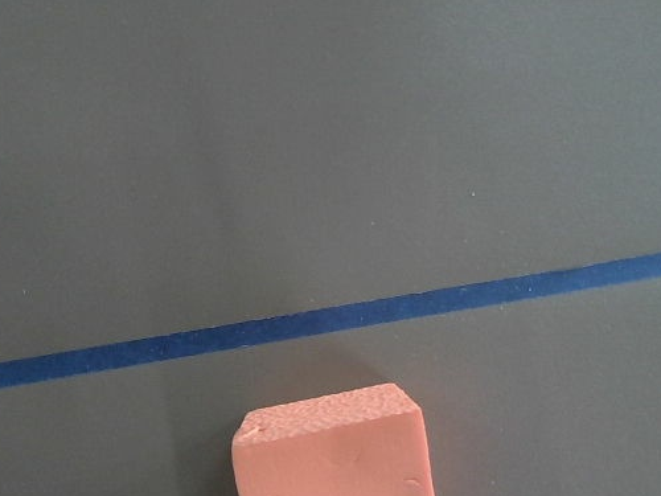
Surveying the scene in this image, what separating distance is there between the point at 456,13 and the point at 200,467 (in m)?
0.211

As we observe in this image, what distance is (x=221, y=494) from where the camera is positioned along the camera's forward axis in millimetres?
236

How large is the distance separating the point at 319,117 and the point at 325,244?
5.2 cm

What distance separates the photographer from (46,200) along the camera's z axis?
0.802 ft

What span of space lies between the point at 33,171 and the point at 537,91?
20.6 centimetres

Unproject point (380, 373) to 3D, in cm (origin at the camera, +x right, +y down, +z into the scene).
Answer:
(2.0, 5.0, 24.3)

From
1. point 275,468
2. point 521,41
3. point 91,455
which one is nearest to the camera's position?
point 275,468

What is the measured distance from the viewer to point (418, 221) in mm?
249

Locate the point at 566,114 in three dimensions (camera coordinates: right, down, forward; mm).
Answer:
(98, -55, 255)

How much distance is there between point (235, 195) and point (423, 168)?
0.077 meters

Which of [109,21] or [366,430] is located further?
[109,21]

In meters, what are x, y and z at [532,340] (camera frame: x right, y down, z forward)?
(0.082, 0.038, 0.246)

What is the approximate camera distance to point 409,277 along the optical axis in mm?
247

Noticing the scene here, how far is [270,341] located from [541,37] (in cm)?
16.8

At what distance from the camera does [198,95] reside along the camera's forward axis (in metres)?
0.250

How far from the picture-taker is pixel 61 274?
24.2cm

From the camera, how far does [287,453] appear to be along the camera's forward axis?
18.1cm

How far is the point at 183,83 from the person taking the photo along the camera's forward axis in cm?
25.0

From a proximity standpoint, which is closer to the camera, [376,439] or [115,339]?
[376,439]

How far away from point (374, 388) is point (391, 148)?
0.096 meters

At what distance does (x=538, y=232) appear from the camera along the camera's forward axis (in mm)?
250

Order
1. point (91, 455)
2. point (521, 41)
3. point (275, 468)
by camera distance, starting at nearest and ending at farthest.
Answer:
point (275, 468) < point (91, 455) < point (521, 41)
